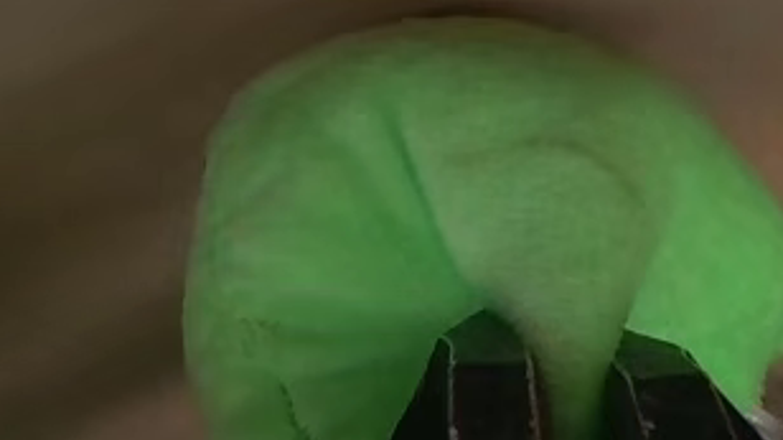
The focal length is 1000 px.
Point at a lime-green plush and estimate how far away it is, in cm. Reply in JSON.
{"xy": [423, 174], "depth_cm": 9.6}
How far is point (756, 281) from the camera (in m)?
0.12
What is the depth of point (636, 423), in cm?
7.4
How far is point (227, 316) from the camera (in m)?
0.10
